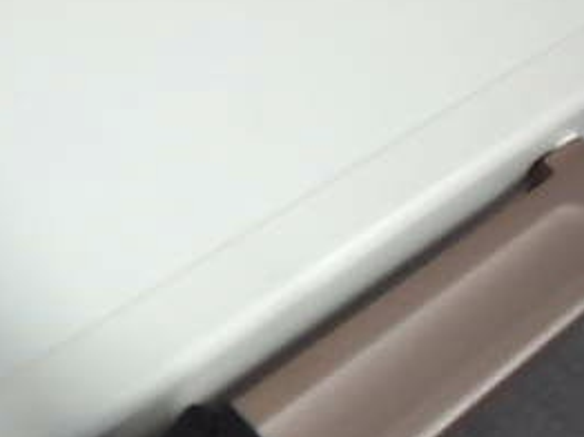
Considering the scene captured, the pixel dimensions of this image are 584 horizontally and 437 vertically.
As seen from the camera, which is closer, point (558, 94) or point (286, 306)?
point (286, 306)

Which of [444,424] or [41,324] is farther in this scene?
[444,424]

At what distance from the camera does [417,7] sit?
19.3 cm

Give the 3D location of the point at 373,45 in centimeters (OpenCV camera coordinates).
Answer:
(1.4, -3.1, 18.4)

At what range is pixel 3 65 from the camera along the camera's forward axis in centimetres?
16.2

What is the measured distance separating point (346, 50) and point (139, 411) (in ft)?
0.26

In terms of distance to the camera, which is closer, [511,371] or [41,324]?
[41,324]

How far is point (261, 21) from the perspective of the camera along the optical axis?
0.597 ft

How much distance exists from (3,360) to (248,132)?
0.06 meters

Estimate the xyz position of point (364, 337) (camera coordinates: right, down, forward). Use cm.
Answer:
(1.1, 1.9, 16.3)

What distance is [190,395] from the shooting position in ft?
0.47

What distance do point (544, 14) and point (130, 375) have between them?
114 mm

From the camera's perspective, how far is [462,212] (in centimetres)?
18.1

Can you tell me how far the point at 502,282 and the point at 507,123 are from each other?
28 millimetres

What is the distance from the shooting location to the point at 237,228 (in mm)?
152

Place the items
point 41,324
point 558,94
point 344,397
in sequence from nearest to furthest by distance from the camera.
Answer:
point 41,324, point 344,397, point 558,94

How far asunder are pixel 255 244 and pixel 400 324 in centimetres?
3.0

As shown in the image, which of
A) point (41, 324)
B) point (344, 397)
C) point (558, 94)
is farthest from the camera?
point (558, 94)

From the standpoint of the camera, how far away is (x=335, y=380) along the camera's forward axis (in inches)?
6.18

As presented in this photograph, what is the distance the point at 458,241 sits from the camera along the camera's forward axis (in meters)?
0.18

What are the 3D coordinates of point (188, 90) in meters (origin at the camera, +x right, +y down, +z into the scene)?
(-0.017, -0.021, 0.168)

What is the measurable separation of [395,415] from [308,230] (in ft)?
0.10

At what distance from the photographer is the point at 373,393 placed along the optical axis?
0.16m
